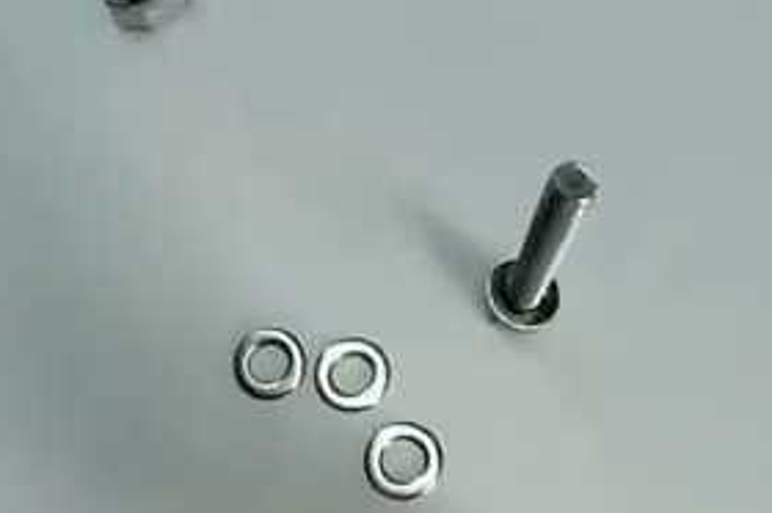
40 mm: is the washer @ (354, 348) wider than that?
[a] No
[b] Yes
a
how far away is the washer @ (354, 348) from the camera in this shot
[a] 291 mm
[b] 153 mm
b
